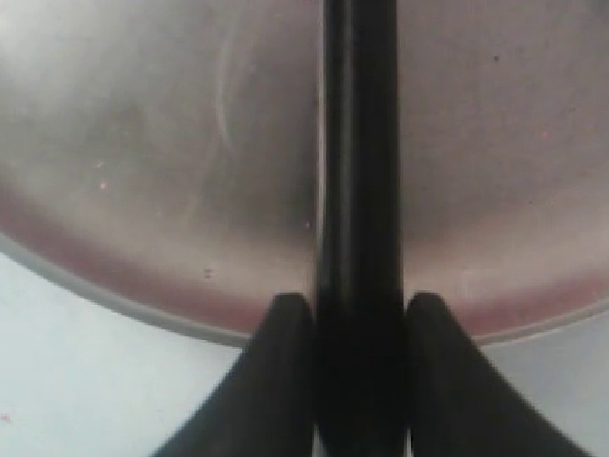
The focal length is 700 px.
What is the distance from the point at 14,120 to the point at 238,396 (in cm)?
9.5

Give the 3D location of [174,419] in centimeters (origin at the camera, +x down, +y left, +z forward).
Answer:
(4.6, 3.1, 17.6)

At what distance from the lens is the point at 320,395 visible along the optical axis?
0.088 m

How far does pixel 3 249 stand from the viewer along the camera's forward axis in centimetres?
15.8

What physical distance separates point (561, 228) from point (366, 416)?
78 millimetres

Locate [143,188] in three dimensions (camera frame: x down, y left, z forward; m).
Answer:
(-0.009, 0.036, 0.158)

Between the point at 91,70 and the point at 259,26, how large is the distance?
3.7 centimetres

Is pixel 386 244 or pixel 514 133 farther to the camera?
pixel 514 133

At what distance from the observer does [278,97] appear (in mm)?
156

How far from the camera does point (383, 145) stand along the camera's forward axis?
12.8cm

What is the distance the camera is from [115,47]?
15.4cm

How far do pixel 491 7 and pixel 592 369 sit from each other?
9.2cm

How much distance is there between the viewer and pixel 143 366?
174 millimetres

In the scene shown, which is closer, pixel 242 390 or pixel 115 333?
pixel 242 390

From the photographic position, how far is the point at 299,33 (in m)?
0.154

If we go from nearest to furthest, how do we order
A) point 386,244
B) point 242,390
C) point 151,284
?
point 242,390, point 386,244, point 151,284

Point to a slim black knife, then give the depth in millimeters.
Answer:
(356,104), 129 millimeters

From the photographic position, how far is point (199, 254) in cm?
15.9

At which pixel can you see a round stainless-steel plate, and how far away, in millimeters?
(110, 104), 155 millimeters
